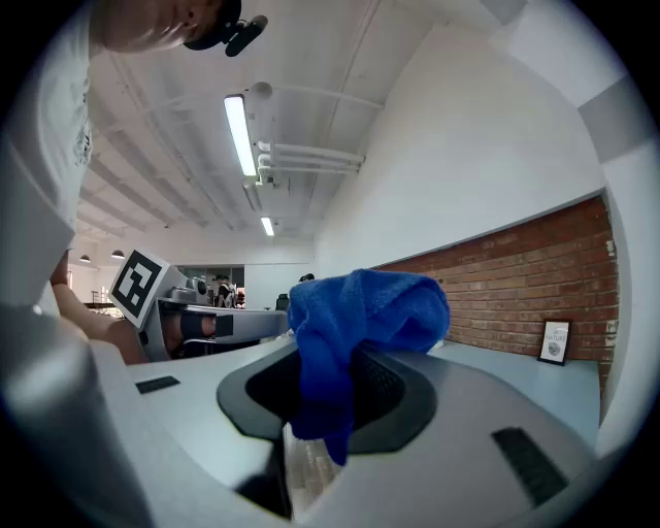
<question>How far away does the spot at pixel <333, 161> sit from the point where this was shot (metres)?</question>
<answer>1.839</answer>
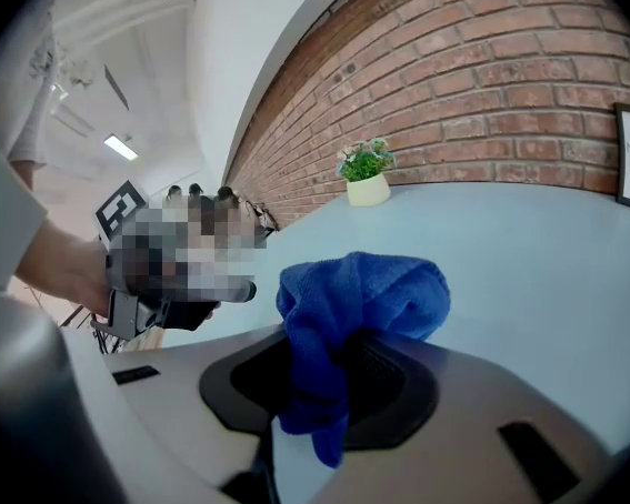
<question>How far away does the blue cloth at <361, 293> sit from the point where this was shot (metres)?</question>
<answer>0.092</answer>
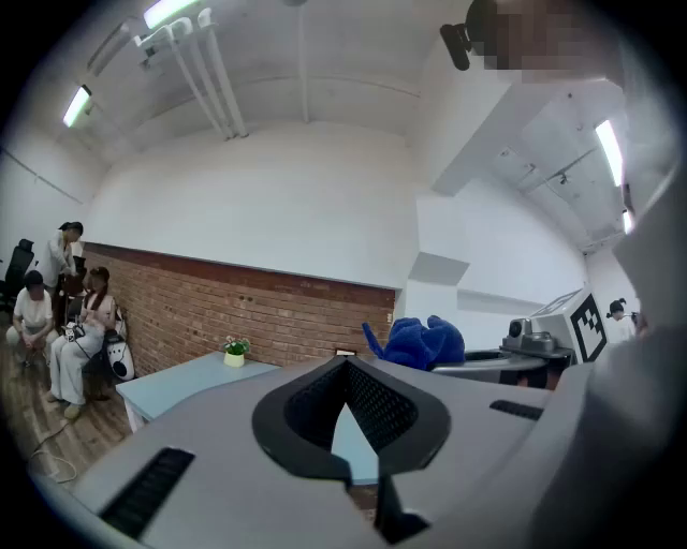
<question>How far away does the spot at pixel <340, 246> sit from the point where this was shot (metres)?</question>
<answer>1.078</answer>
